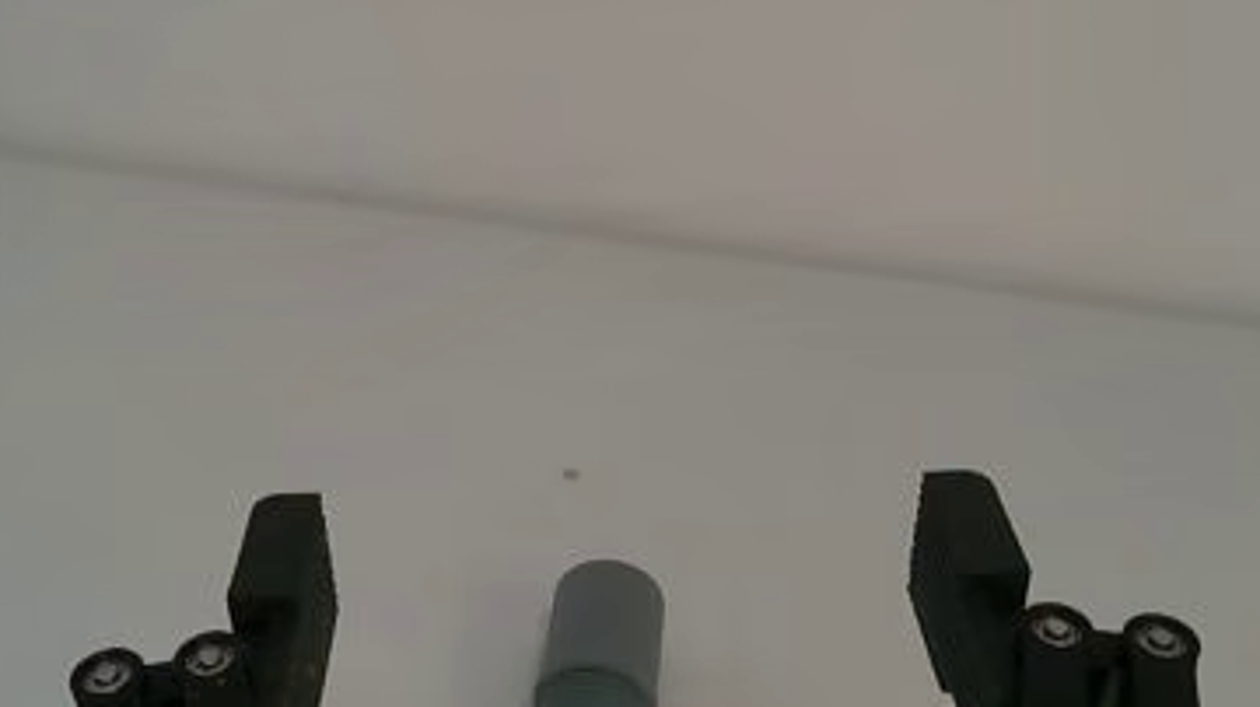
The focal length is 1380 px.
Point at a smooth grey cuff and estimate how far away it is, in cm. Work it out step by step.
Location: (600, 614)
Edges: (552, 621), (659, 640)
Apparent size = √((659 - 552)² + (640 - 621)²) = 109 px
Physical size ≈ 2.6 cm
Depth = focal length × physical size / apparent size = 1380 × 2.6 / 109 = 32.9 cm
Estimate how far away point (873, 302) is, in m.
0.510
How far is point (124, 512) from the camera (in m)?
0.401
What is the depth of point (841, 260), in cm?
54.1
